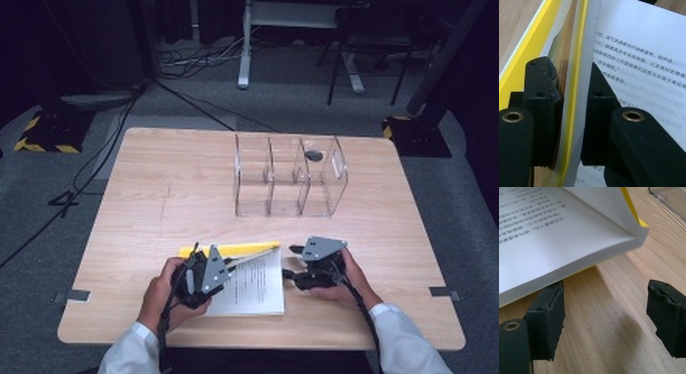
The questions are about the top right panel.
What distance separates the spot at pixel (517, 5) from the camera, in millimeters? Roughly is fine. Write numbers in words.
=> Two hundred sixty-one millimetres
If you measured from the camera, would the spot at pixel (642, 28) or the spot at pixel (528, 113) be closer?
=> The spot at pixel (528, 113)
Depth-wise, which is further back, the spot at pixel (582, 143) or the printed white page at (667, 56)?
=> The printed white page at (667, 56)
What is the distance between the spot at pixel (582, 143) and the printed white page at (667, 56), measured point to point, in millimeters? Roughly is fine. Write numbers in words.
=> One hundred eighteen millimetres
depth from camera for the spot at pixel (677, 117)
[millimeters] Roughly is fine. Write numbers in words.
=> One hundred seventy-five millimetres
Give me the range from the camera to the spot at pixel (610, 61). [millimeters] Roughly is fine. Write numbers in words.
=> One hundred eighty millimetres
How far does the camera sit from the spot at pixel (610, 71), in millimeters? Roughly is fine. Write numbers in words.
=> One hundred seventy-nine millimetres
